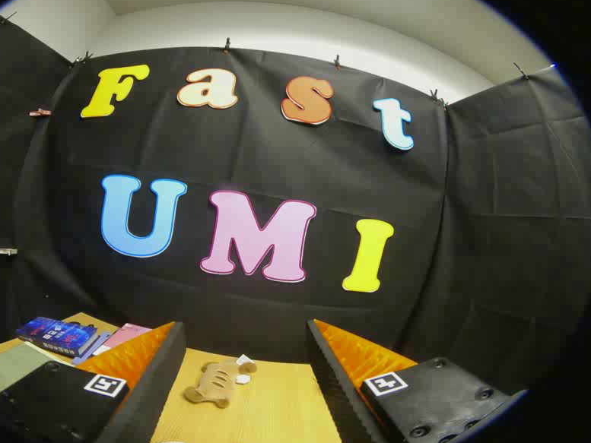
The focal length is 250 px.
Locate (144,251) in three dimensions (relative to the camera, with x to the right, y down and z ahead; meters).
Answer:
(-0.518, 0.123, 0.743)

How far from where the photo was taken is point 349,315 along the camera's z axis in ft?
2.794

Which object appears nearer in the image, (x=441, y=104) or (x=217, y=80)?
(x=217, y=80)

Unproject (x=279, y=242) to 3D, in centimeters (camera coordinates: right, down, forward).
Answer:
(-5.1, 7.7, 81.4)

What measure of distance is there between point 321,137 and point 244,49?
0.591 metres

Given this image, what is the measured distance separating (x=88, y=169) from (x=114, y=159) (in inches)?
5.41

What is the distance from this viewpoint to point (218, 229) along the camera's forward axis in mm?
785

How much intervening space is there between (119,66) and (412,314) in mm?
1894

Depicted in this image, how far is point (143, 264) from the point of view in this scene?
0.742 m

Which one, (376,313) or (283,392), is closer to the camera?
(283,392)

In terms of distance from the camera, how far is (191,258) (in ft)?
2.520

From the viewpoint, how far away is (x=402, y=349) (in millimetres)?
895

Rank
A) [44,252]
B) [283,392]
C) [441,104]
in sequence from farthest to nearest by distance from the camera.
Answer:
[441,104] → [44,252] → [283,392]

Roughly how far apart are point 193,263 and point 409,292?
837 mm

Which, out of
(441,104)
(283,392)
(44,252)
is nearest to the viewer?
(283,392)

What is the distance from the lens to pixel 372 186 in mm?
891

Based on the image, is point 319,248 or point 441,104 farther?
point 441,104

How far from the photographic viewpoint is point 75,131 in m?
0.710

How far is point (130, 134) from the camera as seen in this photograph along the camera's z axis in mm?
754

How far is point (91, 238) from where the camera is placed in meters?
0.717

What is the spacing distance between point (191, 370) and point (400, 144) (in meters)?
1.187

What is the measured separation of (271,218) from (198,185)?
27.8 cm

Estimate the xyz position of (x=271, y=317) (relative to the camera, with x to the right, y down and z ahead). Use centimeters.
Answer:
(-7.1, 37.9, 80.2)
